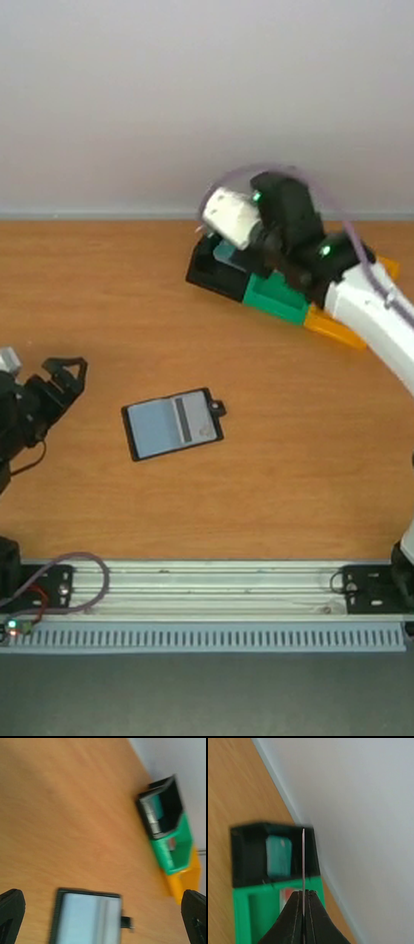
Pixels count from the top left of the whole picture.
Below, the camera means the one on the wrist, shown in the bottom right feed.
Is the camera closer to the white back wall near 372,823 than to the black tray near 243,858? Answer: No
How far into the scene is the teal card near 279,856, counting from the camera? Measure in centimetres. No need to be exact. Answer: It's roughly 39 centimetres from the lens.
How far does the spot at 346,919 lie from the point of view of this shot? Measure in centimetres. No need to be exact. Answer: Close to 53 centimetres.
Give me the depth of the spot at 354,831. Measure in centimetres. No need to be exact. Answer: Estimated at 40 centimetres.
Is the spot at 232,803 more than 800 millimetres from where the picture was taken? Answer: No
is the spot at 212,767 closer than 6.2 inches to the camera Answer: No
